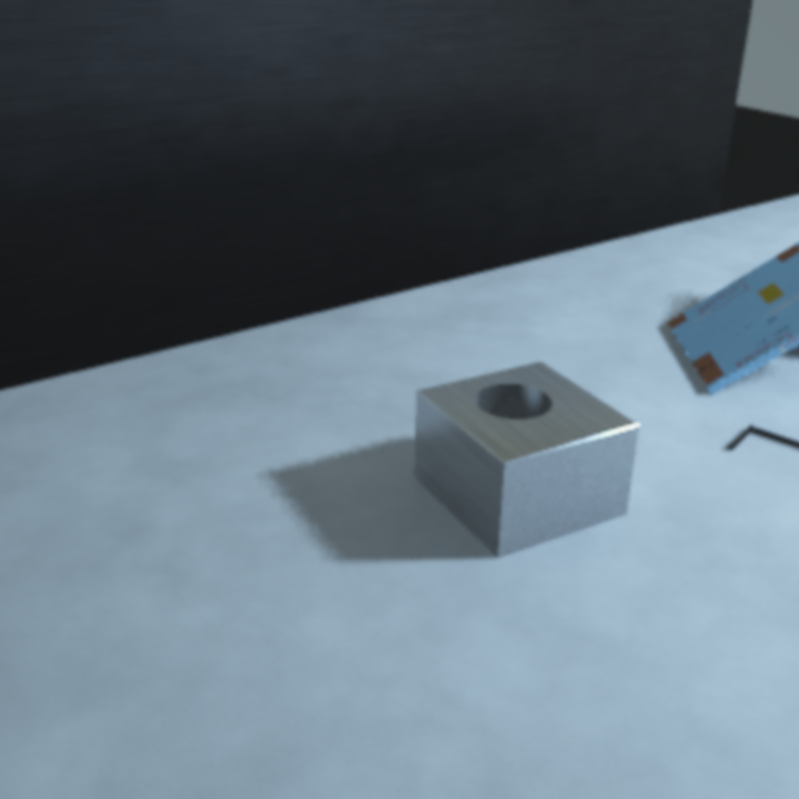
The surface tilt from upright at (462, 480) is 0°.
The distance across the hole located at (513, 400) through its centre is 33mm.
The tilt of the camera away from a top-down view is 63°.
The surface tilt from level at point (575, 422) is 0°.
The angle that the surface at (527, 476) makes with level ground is 90°.
